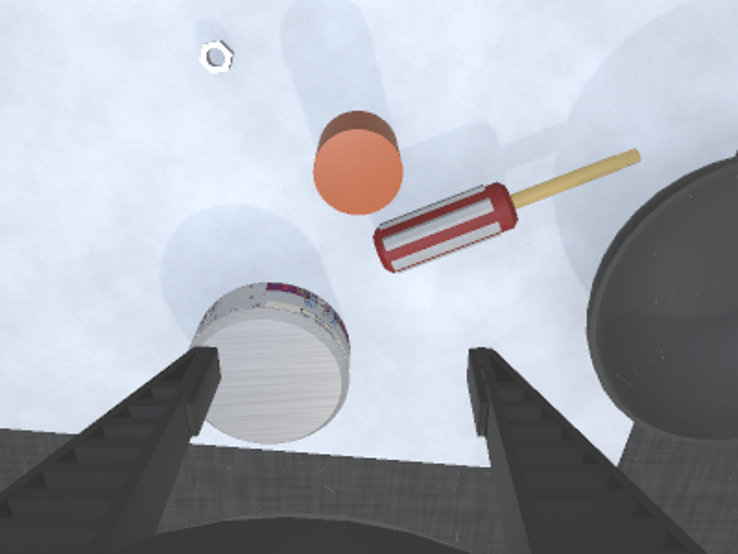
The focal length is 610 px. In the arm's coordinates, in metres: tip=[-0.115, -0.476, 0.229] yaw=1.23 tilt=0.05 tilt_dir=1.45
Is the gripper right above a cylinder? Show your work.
Cylinder: at (358, 163)
Going straight down, the gripper lands at: (350, 185)
Gap right in the picture ≈ 0.004 m
Gap up in the picture ≈ 0.010 m
Picture right, in the arm's axes = (cos(yaw), sin(yaw)) = (cos(1.23), sin(1.23)) = (0.334, 0.942)
Picture up, in the arm's axes = (-sin(yaw), cos(yaw)) = (-0.942, 0.334)
Move = gap right × picture right + gap up × picture up = 0.004 × (0.334, 0.942) + 0.010 × (-0.942, 0.334) = (-0.008, 0.007) m
Target = tip + move = (-0.115, -0.476) + (-0.008, 0.007) = (-0.123, -0.469) m
Distance to move = √((-0.008)² + 0.007²) = 0.011 m
Lined up (within 0.02 m)? 0.011 < 0.02, so yes
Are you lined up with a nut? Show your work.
Nut: at (207, 60)
Going straight down, the gripper lands at: (350, 185)
Gap right in the picture ≈ -0.064 m
Gap up in the picture ≈ 0.049 m
Picture right, in the arm's axes = (cos(yaw), sin(yaw)) = (cos(1.23), sin(1.23)) = (0.334, 0.942)
Picture up, in the arm's axes = (-sin(yaw), cos(yaw)) = (-0.942, 0.334)
Move = gap right × picture right + gap up × picture up = -0.064 × (0.334, 0.942) + 0.049 × (-0.942, 0.334) = (-0.068, -0.044) m
Target = tip + move = (-0.115, -0.476) + (-0.068, -0.044) = (-0.183, -0.520) m
Distance to move = √((-0.068)² + (-0.044)²) = 0.081 m
Lined up (within 0.02 m)? 0.081 ≥ 0.02, so no
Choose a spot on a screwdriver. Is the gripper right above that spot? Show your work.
Screwdriver: at (473, 216)
Going straight down, the gripper lands at: (350, 185)
Gap right in the picture ≈ 0.058 m
Gap up in the picture ≈ -0.021 m
Picture right, in the arm's axes = (cos(yaw), sin(yaw)) = (cos(1.23), sin(1.23)) = (0.334, 0.942)
Picture up, in the arm's axes = (-sin(yaw), cos(yaw)) = (-0.942, 0.334)
Move = gap right × picture right + gap up × picture up = 0.058 × (0.334, 0.942) + (-0.021) × (-0.942, 0.334) = (0.039, 0.048) m
Target = tip + move = (-0.115, -0.476) + (0.039, 0.048) = (-0.076, -0.428) m
Distance to move = √(0.039² + 0.048²) = 0.062 m
Lined up (within 0.02 m)? 0.062 ≥ 0.02, so no
